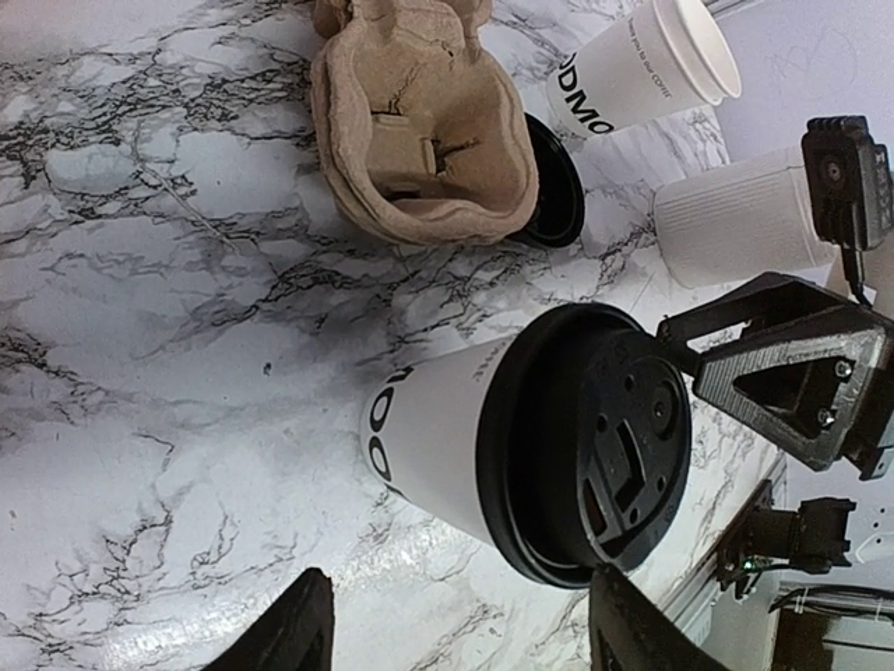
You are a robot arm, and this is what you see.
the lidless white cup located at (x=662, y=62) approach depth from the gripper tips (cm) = 22.4
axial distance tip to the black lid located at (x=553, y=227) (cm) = 22.4
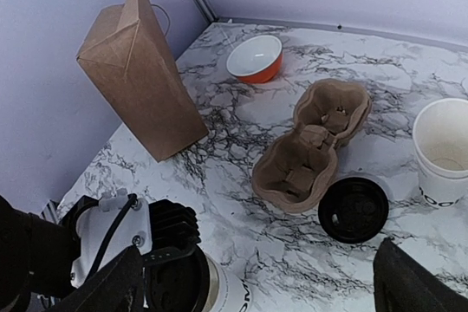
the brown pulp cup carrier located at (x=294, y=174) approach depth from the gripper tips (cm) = 28.0
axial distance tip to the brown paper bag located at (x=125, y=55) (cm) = 35.5
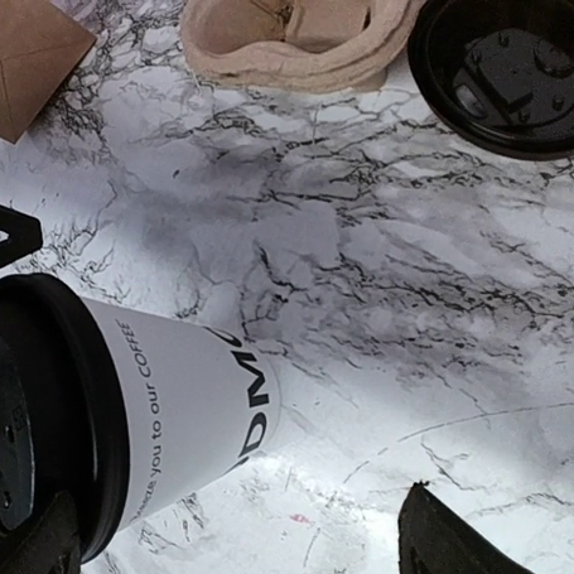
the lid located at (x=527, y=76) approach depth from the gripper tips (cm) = 9.7
